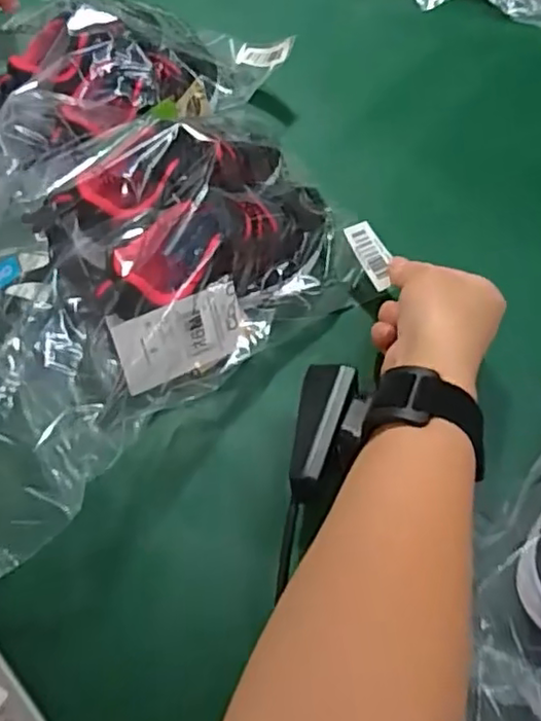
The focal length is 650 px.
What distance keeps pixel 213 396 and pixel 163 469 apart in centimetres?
5.2

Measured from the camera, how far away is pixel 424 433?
314 millimetres

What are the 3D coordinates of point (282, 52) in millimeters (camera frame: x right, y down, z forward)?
(12, -272, 528)

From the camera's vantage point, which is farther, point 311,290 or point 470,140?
point 470,140

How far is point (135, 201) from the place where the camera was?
0.411 m

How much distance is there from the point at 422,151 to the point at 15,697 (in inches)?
18.40

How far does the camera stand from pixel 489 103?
59.6cm

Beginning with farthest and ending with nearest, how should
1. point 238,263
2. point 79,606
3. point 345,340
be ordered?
point 345,340, point 238,263, point 79,606

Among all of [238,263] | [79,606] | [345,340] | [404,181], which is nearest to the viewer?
[79,606]

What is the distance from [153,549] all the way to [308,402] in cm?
11.4

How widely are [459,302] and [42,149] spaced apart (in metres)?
0.267

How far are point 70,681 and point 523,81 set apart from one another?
607 millimetres

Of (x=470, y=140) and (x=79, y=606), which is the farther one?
(x=470, y=140)

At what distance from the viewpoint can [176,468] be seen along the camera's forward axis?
15.62 inches

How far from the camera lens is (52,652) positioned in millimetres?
351

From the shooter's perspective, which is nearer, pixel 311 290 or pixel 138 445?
pixel 138 445

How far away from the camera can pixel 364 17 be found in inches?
24.76

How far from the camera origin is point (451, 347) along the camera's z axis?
36.9cm

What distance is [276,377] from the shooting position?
424 millimetres

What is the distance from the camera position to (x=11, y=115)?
0.385m

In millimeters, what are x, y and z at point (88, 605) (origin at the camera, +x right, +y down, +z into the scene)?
(-90, 116, 364)

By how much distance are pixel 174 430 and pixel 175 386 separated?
0.083 ft

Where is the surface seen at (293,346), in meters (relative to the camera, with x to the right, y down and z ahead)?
(0.017, -0.014, 0.442)
